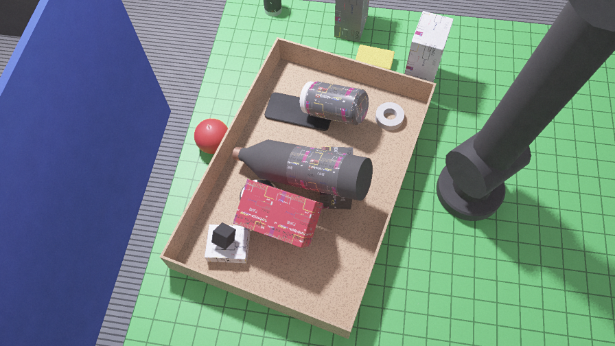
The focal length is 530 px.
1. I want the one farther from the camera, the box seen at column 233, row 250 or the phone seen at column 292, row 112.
the phone
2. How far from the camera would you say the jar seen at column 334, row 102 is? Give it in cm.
117.6 cm
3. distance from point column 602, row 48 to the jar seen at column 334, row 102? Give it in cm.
60.3 cm
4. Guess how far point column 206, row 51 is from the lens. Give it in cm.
224.6 cm
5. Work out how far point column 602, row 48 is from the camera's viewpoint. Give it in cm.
65.6 cm
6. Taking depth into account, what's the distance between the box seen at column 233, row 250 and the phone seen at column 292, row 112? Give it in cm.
37.2 cm
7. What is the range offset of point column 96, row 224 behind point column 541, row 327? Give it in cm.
56.0 cm
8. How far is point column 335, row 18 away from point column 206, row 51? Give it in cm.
104.8 cm
